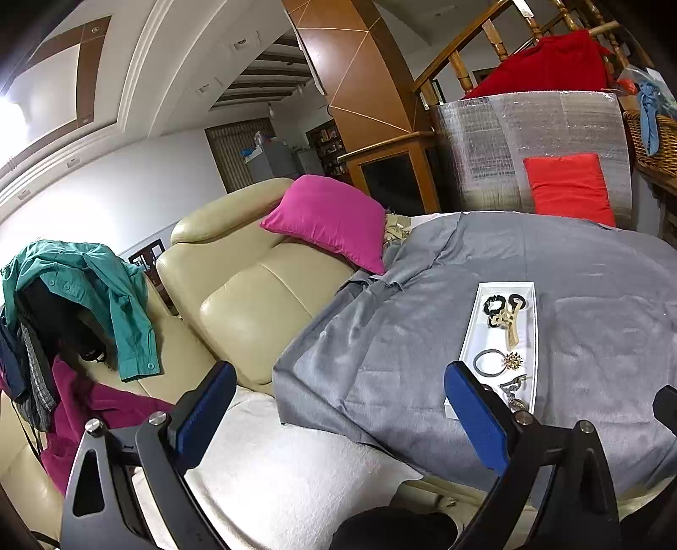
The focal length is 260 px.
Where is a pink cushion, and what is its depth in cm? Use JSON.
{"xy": [323, 210], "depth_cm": 77.1}
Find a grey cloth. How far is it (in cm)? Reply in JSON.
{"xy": [363, 373], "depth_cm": 52.4}
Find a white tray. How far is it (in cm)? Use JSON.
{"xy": [480, 336], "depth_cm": 45.9}
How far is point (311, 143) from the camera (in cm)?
505.2
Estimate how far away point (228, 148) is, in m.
4.135
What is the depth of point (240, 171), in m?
4.412
